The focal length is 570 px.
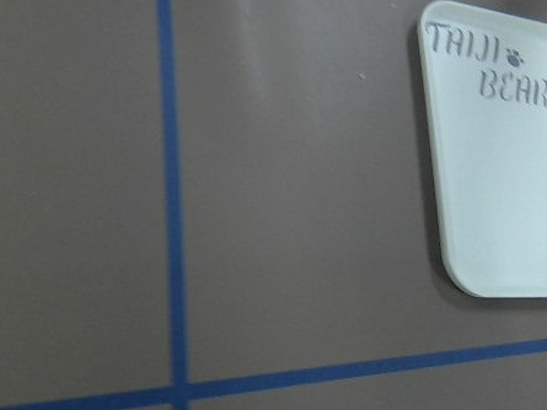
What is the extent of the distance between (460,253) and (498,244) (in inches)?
1.60

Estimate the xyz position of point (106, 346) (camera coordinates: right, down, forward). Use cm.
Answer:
(-9.7, 8.3, 33.6)

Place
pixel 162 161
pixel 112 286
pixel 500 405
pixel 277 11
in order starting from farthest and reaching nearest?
pixel 277 11
pixel 500 405
pixel 162 161
pixel 112 286

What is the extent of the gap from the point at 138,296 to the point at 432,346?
211mm

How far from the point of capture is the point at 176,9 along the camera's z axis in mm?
421

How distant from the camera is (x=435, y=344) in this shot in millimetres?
408

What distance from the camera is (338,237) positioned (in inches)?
16.08

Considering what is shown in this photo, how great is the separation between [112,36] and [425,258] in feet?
0.893

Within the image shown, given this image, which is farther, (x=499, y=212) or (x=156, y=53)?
(x=499, y=212)

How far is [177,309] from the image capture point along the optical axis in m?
0.355

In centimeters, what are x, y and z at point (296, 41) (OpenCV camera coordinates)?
(1.8, -12.6, 44.7)

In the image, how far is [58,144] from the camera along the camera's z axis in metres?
0.363

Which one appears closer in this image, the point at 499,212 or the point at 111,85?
the point at 111,85

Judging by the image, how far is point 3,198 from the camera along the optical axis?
1.126 ft

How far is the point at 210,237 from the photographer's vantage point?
37.7 cm

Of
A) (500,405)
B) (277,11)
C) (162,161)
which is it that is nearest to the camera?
(162,161)

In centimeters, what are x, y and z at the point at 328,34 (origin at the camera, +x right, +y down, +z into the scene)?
(4.4, -13.5, 46.0)

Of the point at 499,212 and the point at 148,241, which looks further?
the point at 499,212

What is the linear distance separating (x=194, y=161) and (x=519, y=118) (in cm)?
29.8

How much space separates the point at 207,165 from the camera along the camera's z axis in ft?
1.285

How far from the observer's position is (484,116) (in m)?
0.489

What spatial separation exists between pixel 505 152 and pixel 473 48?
10.0 cm

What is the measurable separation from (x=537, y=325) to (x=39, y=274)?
0.369 metres
